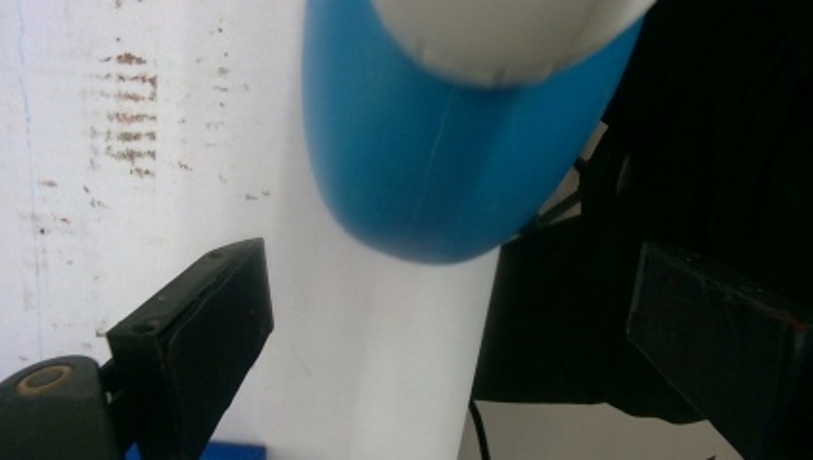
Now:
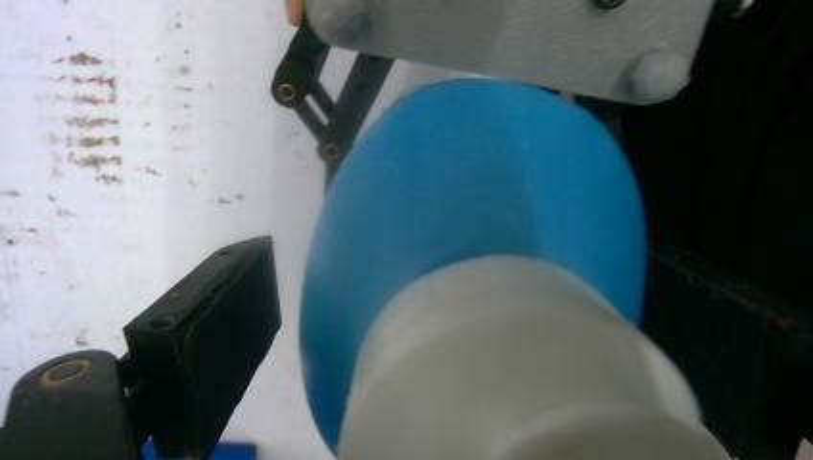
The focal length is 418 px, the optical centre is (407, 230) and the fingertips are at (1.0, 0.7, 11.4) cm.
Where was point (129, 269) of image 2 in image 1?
[154, 261]
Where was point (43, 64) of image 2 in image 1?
[91, 62]
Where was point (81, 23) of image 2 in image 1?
[130, 26]
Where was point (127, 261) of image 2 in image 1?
[152, 253]
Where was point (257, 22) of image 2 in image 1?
[294, 28]
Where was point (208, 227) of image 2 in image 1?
[234, 222]
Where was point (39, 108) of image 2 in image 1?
[83, 103]
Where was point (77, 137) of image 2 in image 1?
[116, 131]
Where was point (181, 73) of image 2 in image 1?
[219, 74]
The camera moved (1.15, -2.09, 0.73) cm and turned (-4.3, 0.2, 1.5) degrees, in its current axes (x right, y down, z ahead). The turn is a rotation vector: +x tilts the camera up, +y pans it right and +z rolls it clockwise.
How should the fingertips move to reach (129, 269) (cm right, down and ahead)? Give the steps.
Match in image 1: (154, 261)
Lens distortion: small
With the camera's turn undone = (154, 261) rotated by (4.3, -0.2, -1.5) degrees = (153, 236)
Parallax in y = 236 - 269 = -33 px
Pixels from centre = 236 - 230 = 6 px
Depth = (focal length * move down - pixels from centre * move ahead) / parallax = (418 * (-2.09) - 6 * 0.73) / (-33) = (-873.62 - 4.38) / (-33) = -878 / (-33) = 26.6 cm
Right of the camera ~ -17.9 cm
Down from the camera ~ 2.5 cm
Offset = (right, down, depth) - fingertips = (-17.9, 2.5, 26.6) - (1.0, 0.7, 11.4) = (-18.9, 1.8, 15.2) cm
Between the fingers? no
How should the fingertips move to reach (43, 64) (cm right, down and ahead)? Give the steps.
Match in image 1: (91, 62)
Lens distortion: small
With the camera's turn undone = (91, 62) rotated by (4.3, -0.2, -1.5) degrees = (73, 33)
Parallax in y = 33 - 64 = -31 px
Pixels from centre = 33 - 230 = -197 px
Depth = (focal length * move down - pixels from centre * move ahead) / parallax = (418 * (-2.09) - (-197) * 0.73) / (-31) = (-873.62 - (-143.81)) / (-31) = -729.81 / (-31) = 23.5 cm
Right of the camera ~ -20.7 cm
Down from the camera ~ -9.5 cm
Offset = (right, down, depth) - fingertips = (-20.7, -9.5, 23.5) - (1.0, 0.7, 11.4) = (-21.7, -10.2, 12.1) cm
Between the fingers? no
